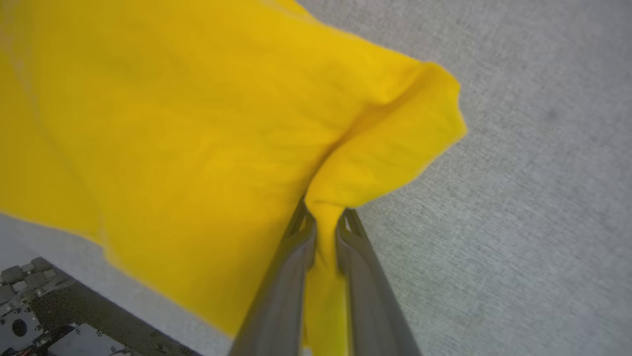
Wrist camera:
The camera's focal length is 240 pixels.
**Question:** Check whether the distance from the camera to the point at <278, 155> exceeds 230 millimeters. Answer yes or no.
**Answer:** No.

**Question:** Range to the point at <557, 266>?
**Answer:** 106 millimeters.

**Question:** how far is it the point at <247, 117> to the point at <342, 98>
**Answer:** 41 millimeters.

